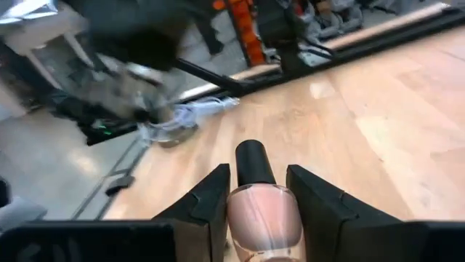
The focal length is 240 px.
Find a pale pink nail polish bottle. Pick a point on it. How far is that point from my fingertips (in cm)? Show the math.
Where the fingertips would meet: pixel (256, 172), depth: about 10.9 cm
Pale pink nail polish bottle: pixel (264, 217), depth: about 8.0 cm
Forward = object depth - fingertip depth = 8.0 - 10.9 = -2.9 cm
Right of the fingertips: about 0.0 cm
Down from the fingertips: about 1.0 cm
Distance = sqrt(forward^2 + right^2 + down^2) = sqrt((-2.9)^2 + 0.0^2 + 1.0^2) = 3.1 cm
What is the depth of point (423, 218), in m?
0.202
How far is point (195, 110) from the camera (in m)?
0.519
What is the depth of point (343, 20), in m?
1.875
